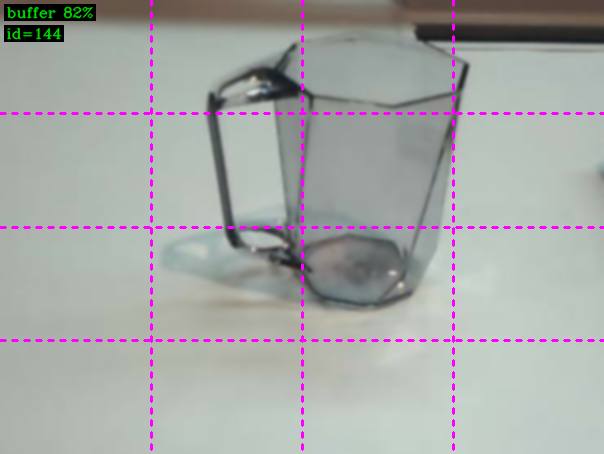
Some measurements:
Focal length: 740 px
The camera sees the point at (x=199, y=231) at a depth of 391mm.
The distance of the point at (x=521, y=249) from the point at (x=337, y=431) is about 158mm.
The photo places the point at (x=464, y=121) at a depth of 508mm.
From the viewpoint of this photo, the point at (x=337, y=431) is 275mm away.
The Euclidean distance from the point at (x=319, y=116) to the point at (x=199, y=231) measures 132mm.
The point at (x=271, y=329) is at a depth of 324mm.
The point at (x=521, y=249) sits 378mm from the camera.
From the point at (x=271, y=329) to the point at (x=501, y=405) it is 103mm.
